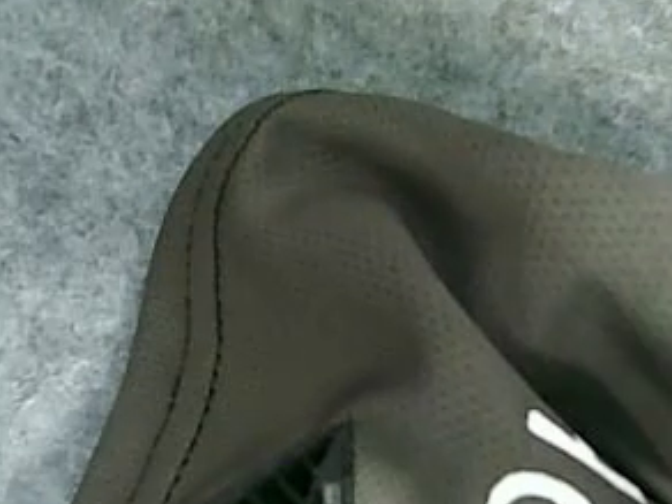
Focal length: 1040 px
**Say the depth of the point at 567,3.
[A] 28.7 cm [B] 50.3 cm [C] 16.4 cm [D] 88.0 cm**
C

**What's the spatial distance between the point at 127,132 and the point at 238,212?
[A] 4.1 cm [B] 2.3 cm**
B

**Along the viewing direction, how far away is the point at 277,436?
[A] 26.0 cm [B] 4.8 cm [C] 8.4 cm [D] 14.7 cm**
D

